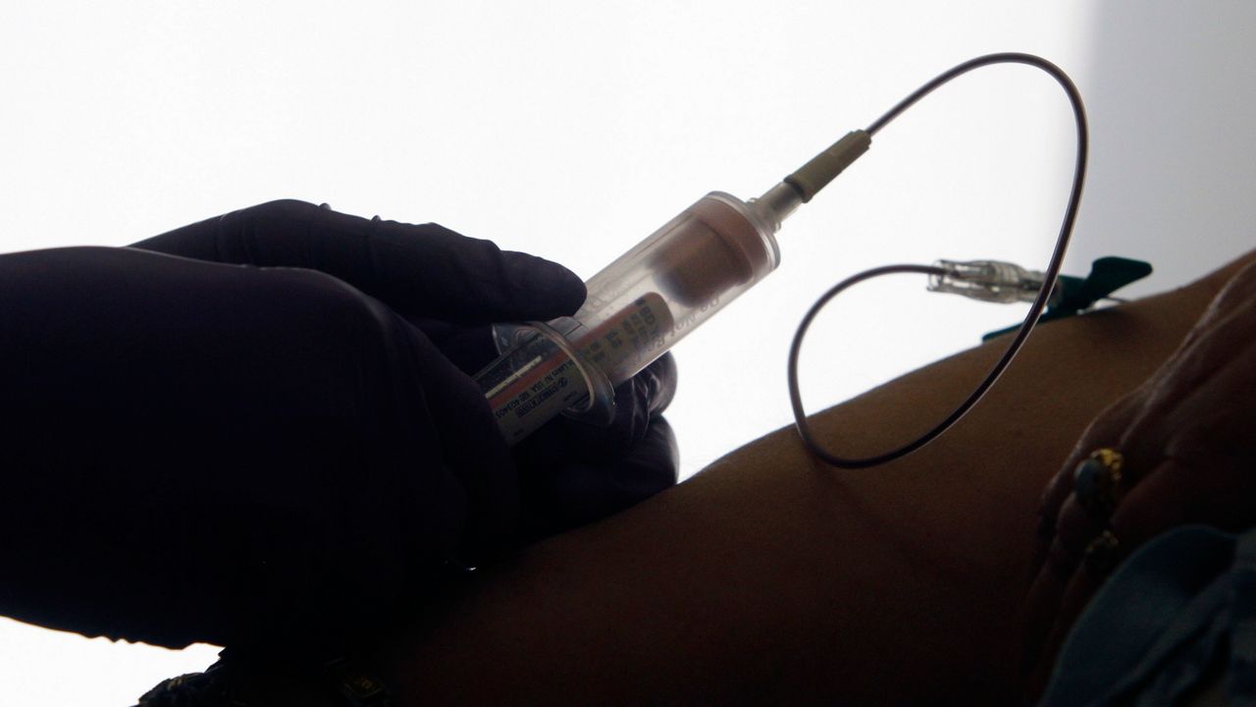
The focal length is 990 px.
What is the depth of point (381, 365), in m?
0.139
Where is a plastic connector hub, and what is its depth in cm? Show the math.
Pixel: (990, 281)
Edge pixels: (929, 276), (1058, 289)
Span in the image = sqrt((1058 - 929)**2 + (289 - 276)**2) = 130 px
Physical span ~ 2.5 cm
Depth = focal length * physical span / span in the image = 990 * 2.5 / 130 = 19.0 cm
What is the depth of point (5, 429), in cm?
12.9
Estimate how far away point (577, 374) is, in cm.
16.7
